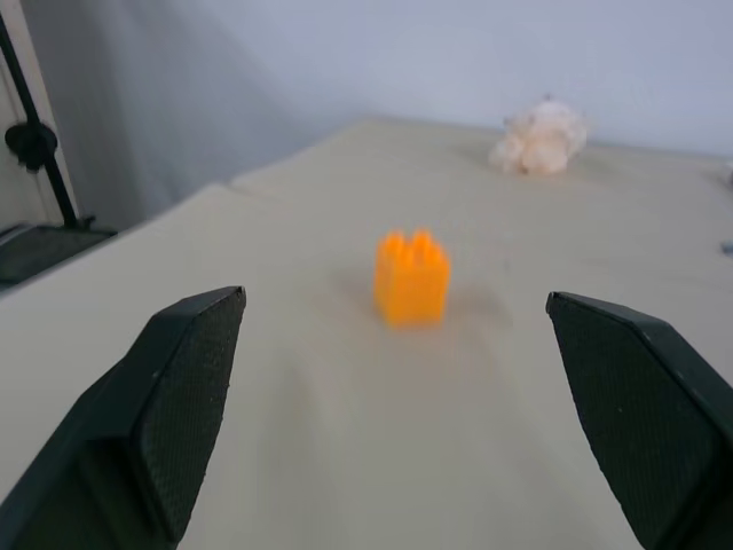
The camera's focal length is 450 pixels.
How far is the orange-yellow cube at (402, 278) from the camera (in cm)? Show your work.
Actual span ≈ 4.2 cm
Opposite edges: (373, 278), (449, 278)
Span in the image = 449 − 373 = 76 px
Distance = focal length × actual span ÷ span in the image = 450 × 4.2 ÷ 76 = 24.9 cm
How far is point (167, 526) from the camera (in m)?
0.064
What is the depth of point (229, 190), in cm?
38.7
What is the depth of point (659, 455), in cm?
6.7
